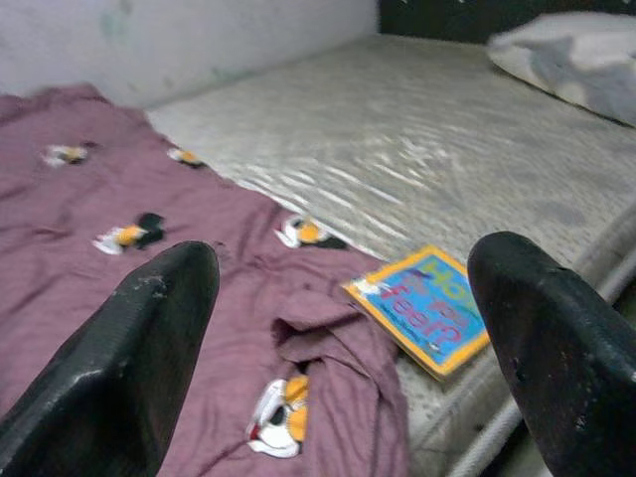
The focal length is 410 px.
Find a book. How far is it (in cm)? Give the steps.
Pixel: (418, 297)
Edge pixels: (391, 264), (477, 352)
Apparent size = sqrt((477 - 391)^2 + (352 - 264)^2) = 123 px
Physical size: about 16.0 cm
Depth = focal length * physical size / apparent size = 410 * 16.0 / 123 = 53.3 cm
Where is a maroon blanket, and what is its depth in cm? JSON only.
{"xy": [283, 313], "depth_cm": 44.4}
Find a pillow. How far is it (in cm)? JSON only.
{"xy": [577, 55], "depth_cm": 98.7}
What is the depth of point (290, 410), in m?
0.411
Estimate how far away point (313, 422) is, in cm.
36.6
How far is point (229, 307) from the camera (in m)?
0.551
